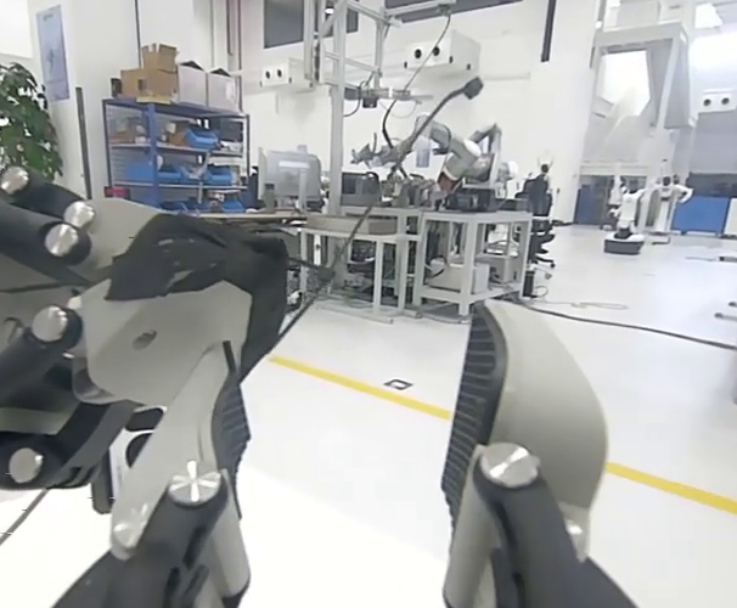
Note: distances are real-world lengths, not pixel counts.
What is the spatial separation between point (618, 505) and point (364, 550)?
159.2cm

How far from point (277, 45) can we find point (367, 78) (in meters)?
2.929

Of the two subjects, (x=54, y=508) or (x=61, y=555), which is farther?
(x=54, y=508)

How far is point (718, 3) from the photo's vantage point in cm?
614.2

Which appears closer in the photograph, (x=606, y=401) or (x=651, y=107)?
(x=606, y=401)

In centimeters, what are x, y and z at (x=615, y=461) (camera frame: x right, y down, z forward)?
(95.3, 62.3, 209.4)

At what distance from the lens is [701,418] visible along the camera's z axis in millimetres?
2518

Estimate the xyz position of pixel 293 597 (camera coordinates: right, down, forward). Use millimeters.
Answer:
(-66, 257, 447)

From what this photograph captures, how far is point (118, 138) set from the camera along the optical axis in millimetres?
4584

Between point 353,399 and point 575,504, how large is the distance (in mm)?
2539

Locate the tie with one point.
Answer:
(301, 305)

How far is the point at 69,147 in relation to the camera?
4580mm

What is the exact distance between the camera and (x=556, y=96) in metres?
6.242

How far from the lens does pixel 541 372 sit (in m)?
0.095

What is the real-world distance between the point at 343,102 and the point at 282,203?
3.045 feet

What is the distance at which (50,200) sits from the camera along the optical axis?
5.61 inches

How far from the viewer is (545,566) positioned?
0.232 ft

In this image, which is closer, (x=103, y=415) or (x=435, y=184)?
(x=103, y=415)
